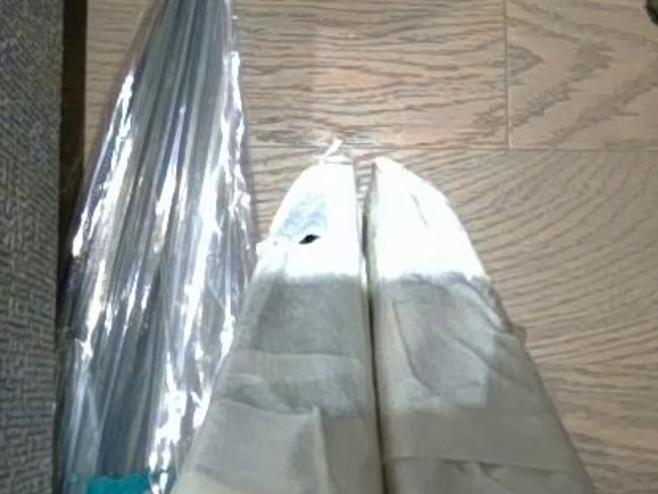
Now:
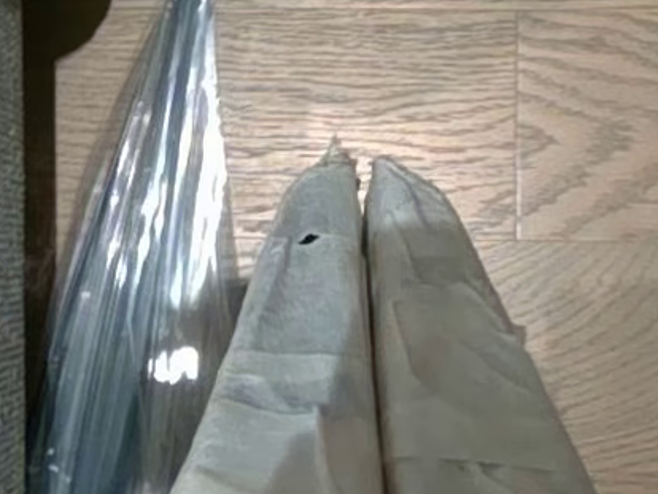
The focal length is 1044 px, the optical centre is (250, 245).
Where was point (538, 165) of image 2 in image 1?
[526, 82]
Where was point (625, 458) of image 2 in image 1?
[615, 351]
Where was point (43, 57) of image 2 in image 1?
out of view
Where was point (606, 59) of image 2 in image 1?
out of view
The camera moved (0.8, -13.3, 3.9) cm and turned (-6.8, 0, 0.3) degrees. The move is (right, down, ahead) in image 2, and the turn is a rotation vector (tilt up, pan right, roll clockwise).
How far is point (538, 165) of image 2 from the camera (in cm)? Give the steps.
Match in image 1: (526, 82)
Lens distortion: small
Corrected for the turn = (526, 82) rotated by (6.8, 0, -0.3) degrees = (532, -49)
Shift in y = -49 - 165 = -214 px
Pixels from centre = -49 - 245 = -294 px
Depth = (focal length * move down - pixels from centre * move ahead) / shift = (1044 * (-13.3) - (-294) * 3.9) / (-214) = (-13885.2 - (-1146.6)) / (-214) = -12738.6 / (-214) = 59.5 cm
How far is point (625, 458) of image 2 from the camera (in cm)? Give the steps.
Match in image 1: (615, 351)
Lens distortion: small
Corrected for the turn = (615, 351) rotated by (6.8, 0, -0.3) degrees = (613, 225)
Shift in y = 225 - 458 = -233 px
Pixels from centre = 225 - 245 = -20 px
Depth = (focal length * move down - pixels from centre * move ahead) / shift = (1044 * (-13.3) - (-20) * 3.9) / (-233) = (-13885.2 - (-78)) / (-233) = -13807.2 / (-233) = 59.3 cm
